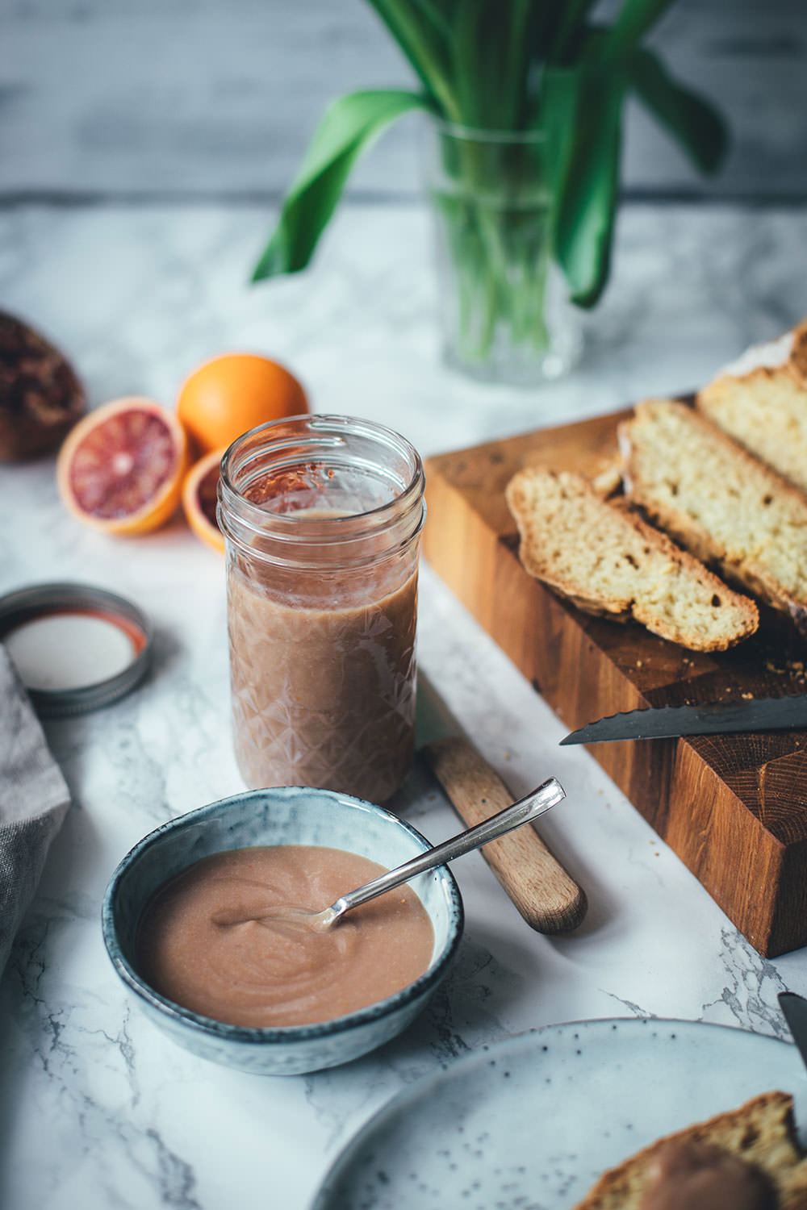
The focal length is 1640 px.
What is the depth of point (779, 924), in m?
0.580
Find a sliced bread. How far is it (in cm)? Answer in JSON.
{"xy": [622, 563], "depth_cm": 68.1}
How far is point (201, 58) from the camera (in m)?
1.089
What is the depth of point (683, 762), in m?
0.605
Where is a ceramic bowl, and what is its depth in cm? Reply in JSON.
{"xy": [278, 830], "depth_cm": 57.9}
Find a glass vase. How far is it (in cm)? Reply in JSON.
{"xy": [497, 256], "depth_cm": 87.2}
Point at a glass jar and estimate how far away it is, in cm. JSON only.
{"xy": [324, 604], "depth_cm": 58.2}
